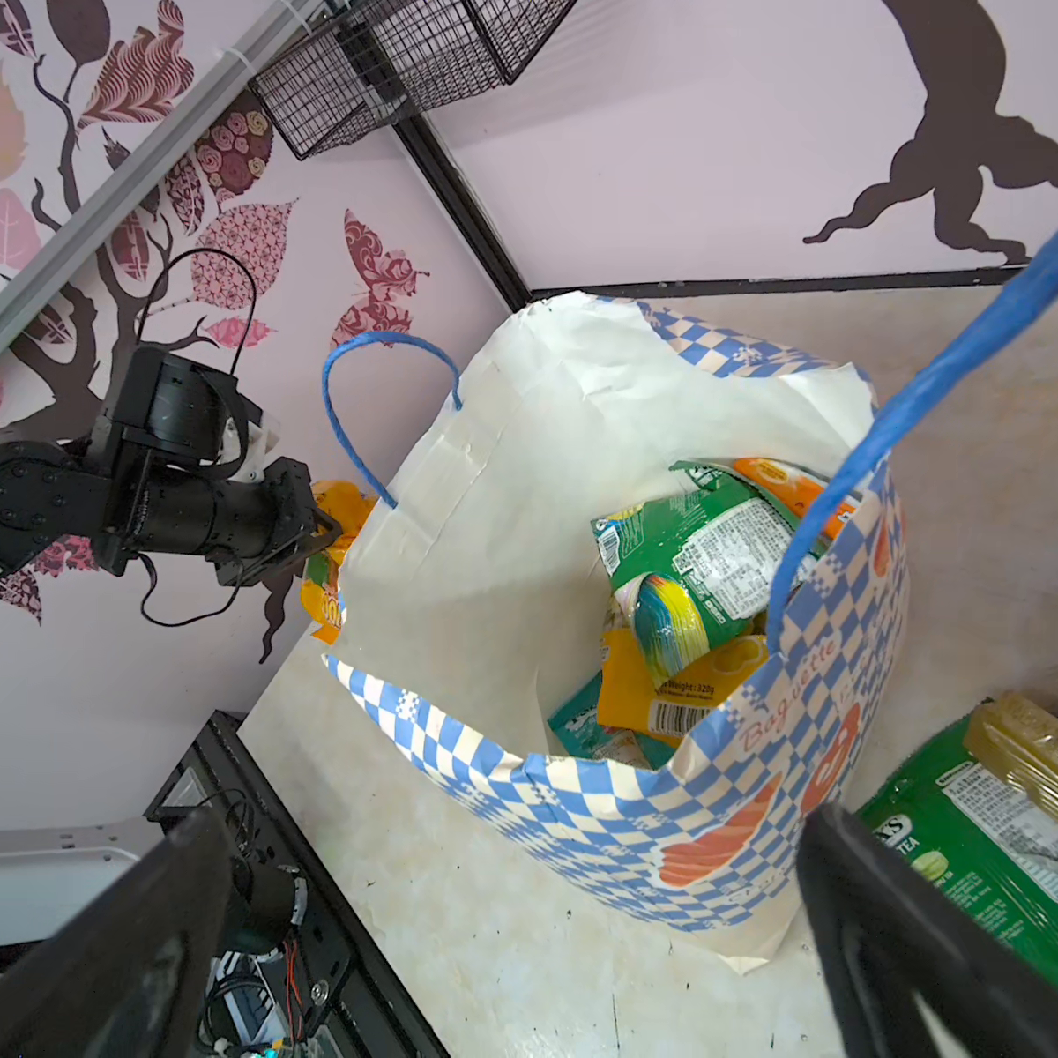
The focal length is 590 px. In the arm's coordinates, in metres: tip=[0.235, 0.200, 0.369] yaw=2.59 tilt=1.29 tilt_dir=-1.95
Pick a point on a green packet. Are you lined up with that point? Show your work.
Green packet: at (1014, 868)
Spot straight below the gripper: (863, 1050)
Gap right in the image ≈ 0.097 m
Gap up in the image ≈ 0.058 m
Image right, in the arm's axes = (cos(yaw), sin(yaw)) = (cos(2.59), sin(2.59)) = (-0.852, 0.524)
Image up, in the arm's axes = (-sin(yaw), cos(yaw)) = (-0.524, -0.852)
Move = gap right · image right + gap up · image up = 0.097 · (-0.852, 0.524) + 0.058 · (-0.524, -0.852) = (-0.113, 0.001) m
Goal = tip + move = (0.235, 0.200) + (-0.113, 0.001) = (0.122, 0.201) m
Distance to move = √((-0.113)² + 0.001²) = 0.113 m
Lined up (within 0.02 m)? 0.113 ≥ 0.02, so no
